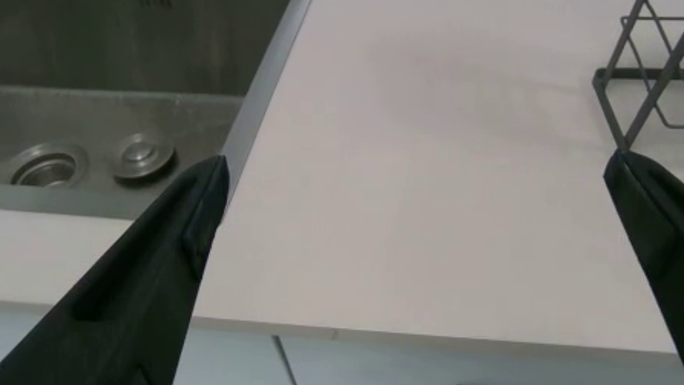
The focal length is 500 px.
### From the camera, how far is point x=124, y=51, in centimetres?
Depth: 67.8cm.

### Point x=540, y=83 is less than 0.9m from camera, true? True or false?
true

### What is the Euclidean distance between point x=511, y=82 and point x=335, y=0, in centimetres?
Estimated: 22.0cm.

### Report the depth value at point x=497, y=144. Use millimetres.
I'd say 390mm.

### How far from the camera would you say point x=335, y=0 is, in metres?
I'd estimate 0.548m.

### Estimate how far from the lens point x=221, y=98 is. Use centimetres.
I'd say 69.4cm.

